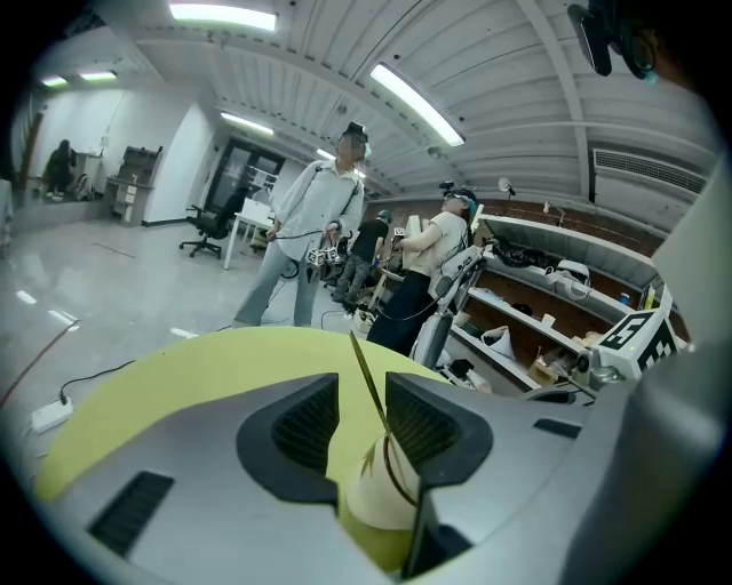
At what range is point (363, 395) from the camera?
0.947 feet

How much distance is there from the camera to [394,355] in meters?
0.438

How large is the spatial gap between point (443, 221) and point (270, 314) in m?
1.786

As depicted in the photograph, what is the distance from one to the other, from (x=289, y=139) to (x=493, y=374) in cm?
640.3

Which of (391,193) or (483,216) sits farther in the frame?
(391,193)

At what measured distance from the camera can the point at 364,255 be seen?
8.965 feet

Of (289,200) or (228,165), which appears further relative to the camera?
(228,165)

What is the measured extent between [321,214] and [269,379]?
3.438 feet

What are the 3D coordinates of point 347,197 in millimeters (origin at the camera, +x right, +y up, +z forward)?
(-114, 625, 1077)

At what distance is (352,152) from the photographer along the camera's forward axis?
3.077 feet

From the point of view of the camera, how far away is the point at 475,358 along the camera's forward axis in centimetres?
205.5

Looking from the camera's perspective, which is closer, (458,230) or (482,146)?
(458,230)

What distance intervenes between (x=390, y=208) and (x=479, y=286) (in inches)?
143.45

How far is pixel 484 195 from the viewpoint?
8.448 feet

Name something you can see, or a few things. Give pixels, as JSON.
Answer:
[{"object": "thin gold spoon", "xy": [368, 383]}, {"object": "cup", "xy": [384, 495]}]

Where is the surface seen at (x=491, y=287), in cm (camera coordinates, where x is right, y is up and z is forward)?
(182.6, 4.4, 218.1)

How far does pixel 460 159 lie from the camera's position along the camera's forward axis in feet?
7.748

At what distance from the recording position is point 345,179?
102.5cm
